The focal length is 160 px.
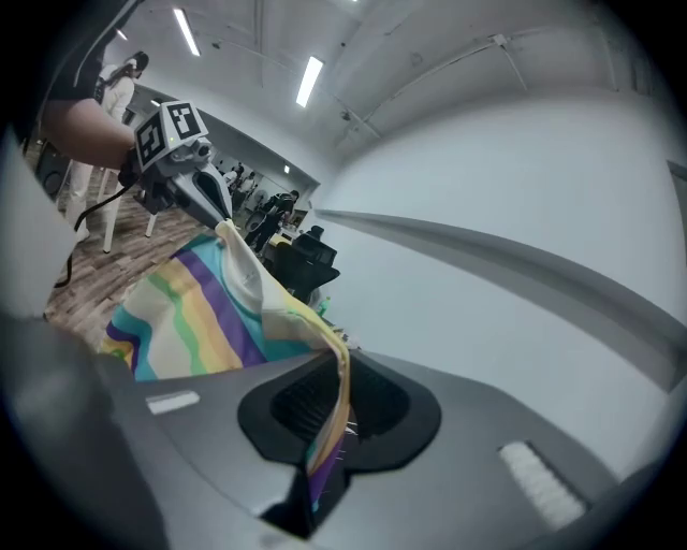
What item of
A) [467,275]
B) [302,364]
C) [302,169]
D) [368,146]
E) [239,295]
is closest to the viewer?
[302,364]

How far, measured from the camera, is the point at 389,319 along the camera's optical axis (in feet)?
3.328

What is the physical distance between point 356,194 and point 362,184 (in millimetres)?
213

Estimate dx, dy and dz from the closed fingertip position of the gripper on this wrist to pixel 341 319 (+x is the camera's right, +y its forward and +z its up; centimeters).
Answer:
(-4.3, 128.6, -38.7)

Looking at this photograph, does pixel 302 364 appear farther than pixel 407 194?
No

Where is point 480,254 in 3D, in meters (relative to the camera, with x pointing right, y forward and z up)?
(0.703, 0.716, 0.084)

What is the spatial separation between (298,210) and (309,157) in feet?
5.129

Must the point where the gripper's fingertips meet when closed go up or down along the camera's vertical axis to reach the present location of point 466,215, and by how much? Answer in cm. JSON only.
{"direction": "up", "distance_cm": 33.5}

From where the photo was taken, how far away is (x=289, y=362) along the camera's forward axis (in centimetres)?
8.2

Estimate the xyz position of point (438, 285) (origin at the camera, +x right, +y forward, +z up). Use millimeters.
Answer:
(516, 847, -87)

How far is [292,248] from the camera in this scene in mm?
1080

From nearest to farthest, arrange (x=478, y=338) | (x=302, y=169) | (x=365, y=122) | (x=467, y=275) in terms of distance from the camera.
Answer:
(x=478, y=338)
(x=467, y=275)
(x=365, y=122)
(x=302, y=169)

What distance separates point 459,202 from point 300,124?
13.403 feet

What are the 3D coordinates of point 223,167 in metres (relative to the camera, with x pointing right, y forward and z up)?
(-3.377, 3.333, 2.806)

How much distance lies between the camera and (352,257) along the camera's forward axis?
172.5cm

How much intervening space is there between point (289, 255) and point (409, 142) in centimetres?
186.6

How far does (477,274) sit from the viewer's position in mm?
694

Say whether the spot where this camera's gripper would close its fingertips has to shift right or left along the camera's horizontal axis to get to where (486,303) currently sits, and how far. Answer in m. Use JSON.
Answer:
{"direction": "right", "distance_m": 0.649}

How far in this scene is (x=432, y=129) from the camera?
4.253 ft

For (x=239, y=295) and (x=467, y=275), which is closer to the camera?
(x=239, y=295)

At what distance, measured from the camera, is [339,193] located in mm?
2716

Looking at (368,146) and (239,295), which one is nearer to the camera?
(239,295)

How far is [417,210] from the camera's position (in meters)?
1.027

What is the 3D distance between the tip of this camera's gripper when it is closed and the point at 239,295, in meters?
0.107

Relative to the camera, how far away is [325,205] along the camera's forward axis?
3113mm

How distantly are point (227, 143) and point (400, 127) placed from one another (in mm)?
4348

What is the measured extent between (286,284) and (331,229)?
5.233ft
